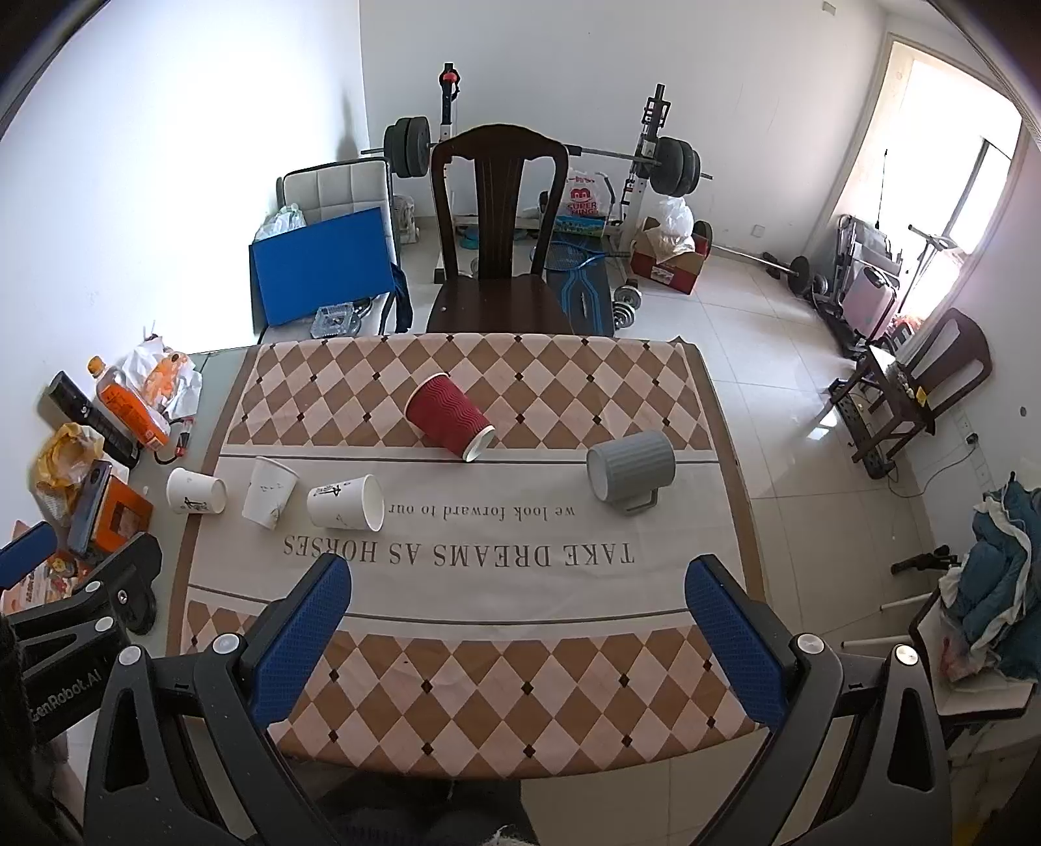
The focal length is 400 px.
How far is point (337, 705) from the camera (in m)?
0.384
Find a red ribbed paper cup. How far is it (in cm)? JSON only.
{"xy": [447, 420], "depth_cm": 53.7}
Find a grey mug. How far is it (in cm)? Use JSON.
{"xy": [630, 470], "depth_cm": 50.1}
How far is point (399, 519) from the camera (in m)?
0.524
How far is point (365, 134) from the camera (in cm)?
165.2
